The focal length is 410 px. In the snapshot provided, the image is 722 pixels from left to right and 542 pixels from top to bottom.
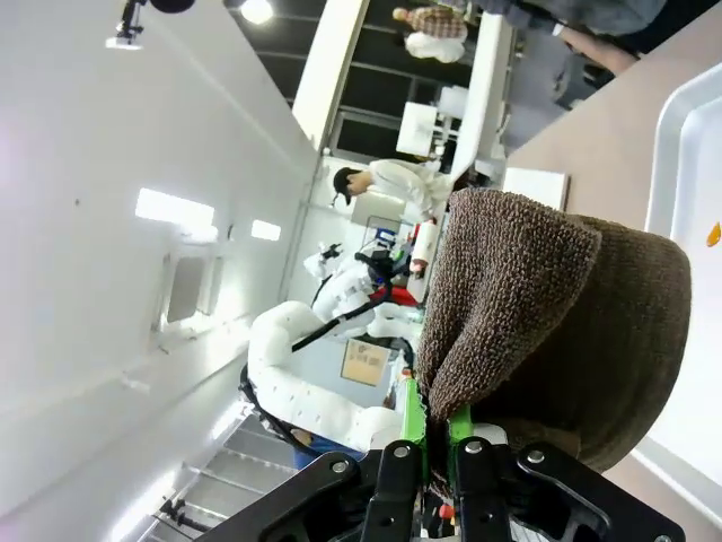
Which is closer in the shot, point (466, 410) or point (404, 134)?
point (466, 410)

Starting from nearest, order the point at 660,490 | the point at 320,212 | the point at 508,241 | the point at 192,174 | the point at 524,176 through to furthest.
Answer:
the point at 508,241
the point at 660,490
the point at 524,176
the point at 192,174
the point at 320,212

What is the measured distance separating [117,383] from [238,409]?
2.780 metres

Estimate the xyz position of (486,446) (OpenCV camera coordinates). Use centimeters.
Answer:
(3.4, 4.2, 9.7)

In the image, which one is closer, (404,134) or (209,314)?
(209,314)

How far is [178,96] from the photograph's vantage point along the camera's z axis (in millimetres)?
2306

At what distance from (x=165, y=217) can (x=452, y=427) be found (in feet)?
9.205

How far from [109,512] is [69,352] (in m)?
1.330

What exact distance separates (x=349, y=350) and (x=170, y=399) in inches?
60.60

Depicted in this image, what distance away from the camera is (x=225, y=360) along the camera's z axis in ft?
13.820

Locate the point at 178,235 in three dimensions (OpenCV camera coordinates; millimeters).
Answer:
(-1268, -346, 2783)

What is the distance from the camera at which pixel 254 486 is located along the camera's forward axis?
3728 mm

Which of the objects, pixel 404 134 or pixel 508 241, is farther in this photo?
pixel 404 134

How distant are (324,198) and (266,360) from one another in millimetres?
5185

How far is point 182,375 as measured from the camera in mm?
3241

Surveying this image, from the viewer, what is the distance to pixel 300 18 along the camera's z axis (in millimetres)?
5287

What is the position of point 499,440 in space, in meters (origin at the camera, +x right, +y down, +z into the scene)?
(0.040, 0.043, 0.102)

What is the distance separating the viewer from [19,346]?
141.5cm

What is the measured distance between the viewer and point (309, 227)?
236.15 inches

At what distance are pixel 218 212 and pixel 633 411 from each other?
3534 millimetres

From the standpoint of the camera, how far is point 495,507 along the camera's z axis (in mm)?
76

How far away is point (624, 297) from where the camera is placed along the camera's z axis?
12.1 cm

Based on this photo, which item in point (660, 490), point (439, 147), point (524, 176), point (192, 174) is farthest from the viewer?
point (439, 147)
